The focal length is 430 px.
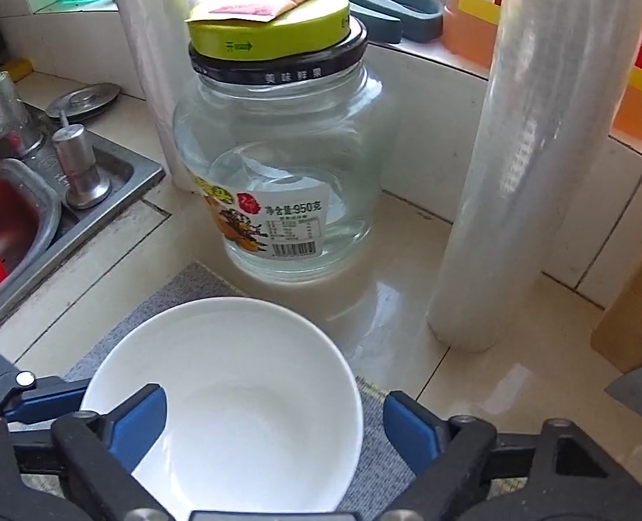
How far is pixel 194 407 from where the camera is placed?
0.619 ft

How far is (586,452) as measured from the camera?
68 millimetres

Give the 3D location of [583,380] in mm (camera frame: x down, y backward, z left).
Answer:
(64, -205, -150)

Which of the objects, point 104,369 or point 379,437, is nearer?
point 104,369

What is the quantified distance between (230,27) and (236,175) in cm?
6.6

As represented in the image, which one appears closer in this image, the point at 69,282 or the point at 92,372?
the point at 92,372

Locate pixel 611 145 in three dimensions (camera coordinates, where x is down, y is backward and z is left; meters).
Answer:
(-0.059, -0.176, -0.146)

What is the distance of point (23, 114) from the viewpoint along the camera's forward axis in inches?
13.87

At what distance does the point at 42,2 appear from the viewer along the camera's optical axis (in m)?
0.410

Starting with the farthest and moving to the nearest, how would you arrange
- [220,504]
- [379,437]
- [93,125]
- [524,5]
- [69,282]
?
1. [93,125]
2. [69,282]
3. [379,437]
4. [220,504]
5. [524,5]

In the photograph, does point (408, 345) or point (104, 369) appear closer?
point (104, 369)

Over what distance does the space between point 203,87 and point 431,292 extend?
0.165m

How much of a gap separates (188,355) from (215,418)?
35 millimetres

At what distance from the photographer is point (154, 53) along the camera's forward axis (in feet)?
0.734

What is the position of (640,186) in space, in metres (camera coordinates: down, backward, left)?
(-0.041, -0.176, -0.165)

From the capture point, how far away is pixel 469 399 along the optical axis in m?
0.204

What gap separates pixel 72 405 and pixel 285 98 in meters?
0.157

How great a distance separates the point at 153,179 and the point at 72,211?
77mm

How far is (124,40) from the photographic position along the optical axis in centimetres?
35.8

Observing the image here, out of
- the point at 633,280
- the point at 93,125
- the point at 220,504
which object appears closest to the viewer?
the point at 633,280

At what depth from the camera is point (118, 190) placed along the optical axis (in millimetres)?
298

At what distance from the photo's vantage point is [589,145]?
0.121 m

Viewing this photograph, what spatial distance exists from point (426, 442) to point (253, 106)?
143 millimetres
